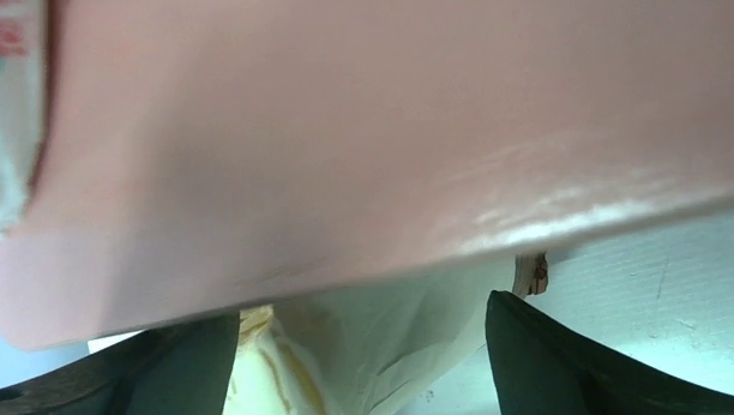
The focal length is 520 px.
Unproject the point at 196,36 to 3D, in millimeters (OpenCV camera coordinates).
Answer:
(-21, -21, 65)

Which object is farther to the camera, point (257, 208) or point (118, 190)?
point (118, 190)

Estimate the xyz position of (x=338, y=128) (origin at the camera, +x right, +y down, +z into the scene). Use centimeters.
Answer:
(-0.3, -0.8, 5.4)

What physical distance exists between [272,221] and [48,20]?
0.215ft

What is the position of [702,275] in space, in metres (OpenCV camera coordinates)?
(0.126, 0.025, 0.191)

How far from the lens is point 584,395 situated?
0.08m

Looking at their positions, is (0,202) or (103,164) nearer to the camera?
(103,164)

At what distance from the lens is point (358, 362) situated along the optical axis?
0.463 ft

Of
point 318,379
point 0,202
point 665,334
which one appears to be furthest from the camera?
point 665,334

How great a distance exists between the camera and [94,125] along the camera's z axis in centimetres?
8.6

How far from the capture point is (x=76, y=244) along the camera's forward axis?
0.314 ft

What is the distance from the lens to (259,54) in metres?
0.06

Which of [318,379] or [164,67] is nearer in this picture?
[164,67]

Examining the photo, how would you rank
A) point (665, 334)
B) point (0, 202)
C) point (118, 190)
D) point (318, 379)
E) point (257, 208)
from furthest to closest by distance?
point (665, 334) → point (318, 379) → point (0, 202) → point (118, 190) → point (257, 208)

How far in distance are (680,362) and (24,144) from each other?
0.22 metres

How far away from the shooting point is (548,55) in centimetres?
4.2

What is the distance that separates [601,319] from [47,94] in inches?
8.30

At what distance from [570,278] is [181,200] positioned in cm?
19.6

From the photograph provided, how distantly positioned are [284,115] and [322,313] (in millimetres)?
86

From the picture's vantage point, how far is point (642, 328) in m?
0.21

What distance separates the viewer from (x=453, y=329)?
167 millimetres

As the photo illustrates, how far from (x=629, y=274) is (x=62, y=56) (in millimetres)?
206

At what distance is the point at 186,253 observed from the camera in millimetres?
71
